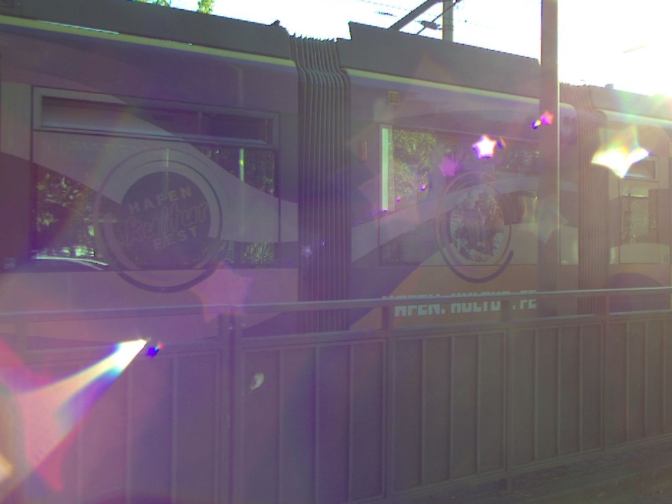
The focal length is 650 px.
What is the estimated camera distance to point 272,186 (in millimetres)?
5478

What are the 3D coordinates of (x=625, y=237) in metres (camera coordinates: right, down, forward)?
(3.42, -0.17, 7.61)

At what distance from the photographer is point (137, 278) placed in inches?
192

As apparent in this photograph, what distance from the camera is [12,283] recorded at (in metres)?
4.48

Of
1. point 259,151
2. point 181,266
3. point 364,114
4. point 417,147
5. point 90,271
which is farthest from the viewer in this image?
point 417,147

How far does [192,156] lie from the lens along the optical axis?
4968 millimetres

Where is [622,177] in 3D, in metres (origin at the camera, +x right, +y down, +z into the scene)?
(3.37, -0.85, 7.54)

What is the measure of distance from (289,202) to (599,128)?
159 inches

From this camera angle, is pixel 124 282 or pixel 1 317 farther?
pixel 124 282

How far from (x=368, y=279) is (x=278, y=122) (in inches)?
61.7

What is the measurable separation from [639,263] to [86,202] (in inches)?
245

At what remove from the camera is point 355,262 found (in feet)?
18.9

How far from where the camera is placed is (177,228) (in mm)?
4988

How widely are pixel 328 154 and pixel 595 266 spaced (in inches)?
143

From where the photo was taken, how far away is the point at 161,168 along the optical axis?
4.96 meters

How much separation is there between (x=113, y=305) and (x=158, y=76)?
1.69m

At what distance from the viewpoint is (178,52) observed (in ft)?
16.4

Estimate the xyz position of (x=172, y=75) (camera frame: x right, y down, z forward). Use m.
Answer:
(-1.26, -1.31, 4.97)

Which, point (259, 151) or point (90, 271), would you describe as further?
point (259, 151)

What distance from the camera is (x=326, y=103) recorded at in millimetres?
5636

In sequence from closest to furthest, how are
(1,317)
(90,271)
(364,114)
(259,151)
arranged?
(1,317), (90,271), (259,151), (364,114)

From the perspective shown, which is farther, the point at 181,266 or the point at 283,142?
the point at 283,142

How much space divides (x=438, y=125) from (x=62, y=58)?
3387 mm
